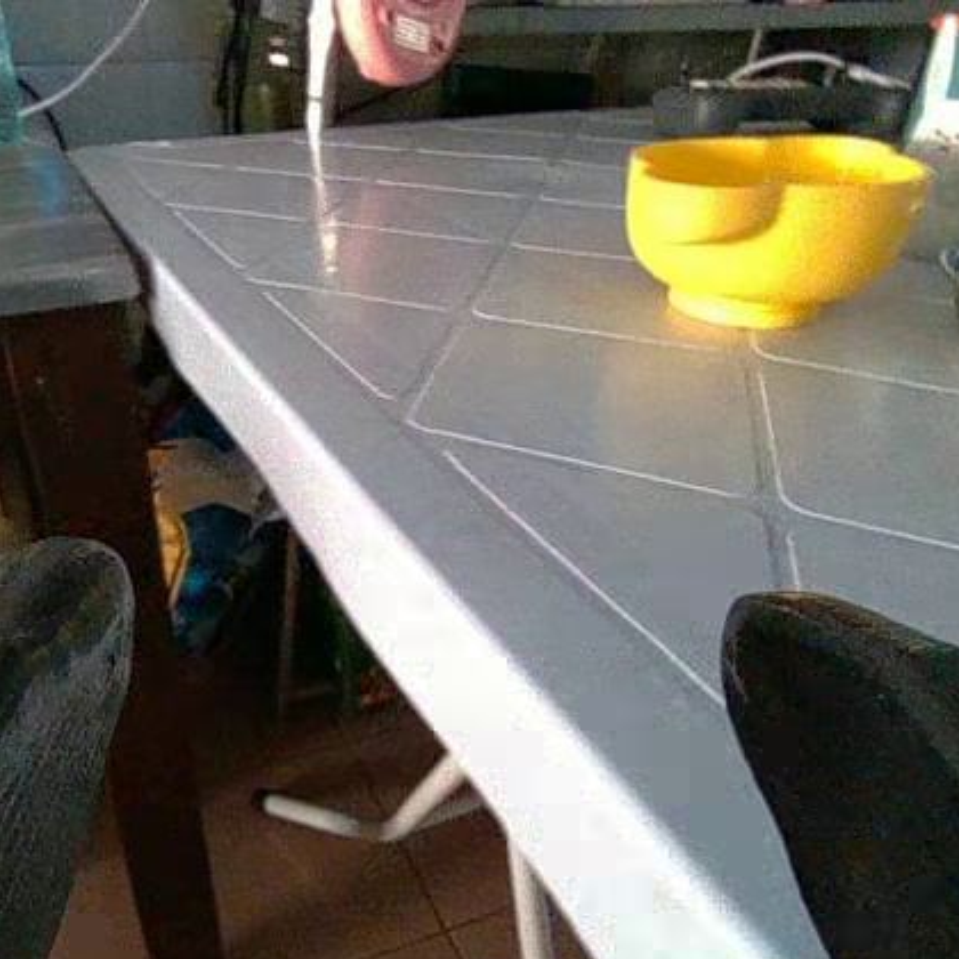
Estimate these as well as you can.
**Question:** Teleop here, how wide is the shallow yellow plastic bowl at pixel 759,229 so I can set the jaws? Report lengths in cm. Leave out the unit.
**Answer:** 9.9

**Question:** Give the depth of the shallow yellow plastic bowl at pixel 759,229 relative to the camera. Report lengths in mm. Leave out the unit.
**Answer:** 315

